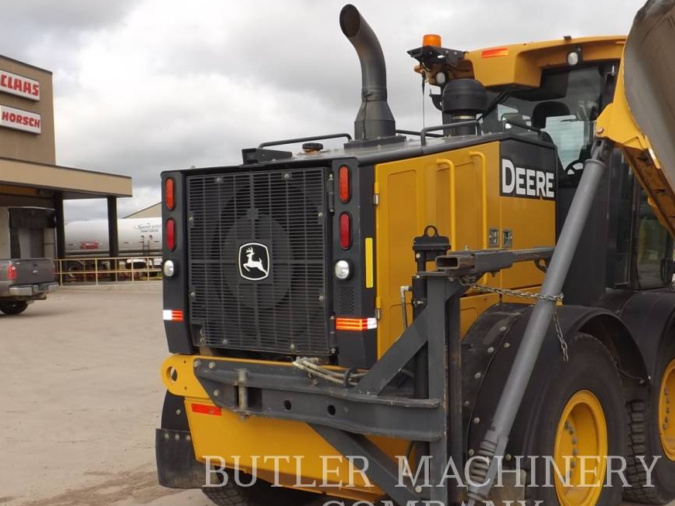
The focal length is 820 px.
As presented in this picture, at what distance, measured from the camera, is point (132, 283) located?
97.7ft

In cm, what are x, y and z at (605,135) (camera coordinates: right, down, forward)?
(129, -57, 386)

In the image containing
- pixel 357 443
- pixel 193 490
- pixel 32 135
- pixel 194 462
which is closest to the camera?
pixel 357 443

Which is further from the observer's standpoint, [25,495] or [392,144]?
[25,495]

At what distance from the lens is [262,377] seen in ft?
13.2

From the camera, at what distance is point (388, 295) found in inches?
154

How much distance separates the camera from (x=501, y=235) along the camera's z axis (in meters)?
4.55

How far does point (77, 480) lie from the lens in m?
5.91

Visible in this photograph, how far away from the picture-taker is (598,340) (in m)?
4.20

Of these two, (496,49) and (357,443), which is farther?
(496,49)

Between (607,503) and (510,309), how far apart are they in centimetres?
112

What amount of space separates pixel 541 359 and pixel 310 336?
111 cm

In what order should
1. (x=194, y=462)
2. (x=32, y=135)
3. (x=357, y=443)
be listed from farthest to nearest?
(x=32, y=135) → (x=194, y=462) → (x=357, y=443)

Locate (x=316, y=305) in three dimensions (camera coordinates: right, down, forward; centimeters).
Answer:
(-10, 26, 397)

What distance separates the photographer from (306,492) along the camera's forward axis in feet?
17.1

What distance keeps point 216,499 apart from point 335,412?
1.42 metres

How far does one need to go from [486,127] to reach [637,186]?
1100 millimetres

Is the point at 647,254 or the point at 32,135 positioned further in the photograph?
the point at 32,135

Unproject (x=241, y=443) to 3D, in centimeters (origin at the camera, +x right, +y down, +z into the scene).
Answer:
(-50, 99, 430)

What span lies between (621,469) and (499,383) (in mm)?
1080

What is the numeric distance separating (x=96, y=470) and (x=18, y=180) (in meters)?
22.2

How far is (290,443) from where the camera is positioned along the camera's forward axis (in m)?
4.09

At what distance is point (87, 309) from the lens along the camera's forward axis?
19.4 metres
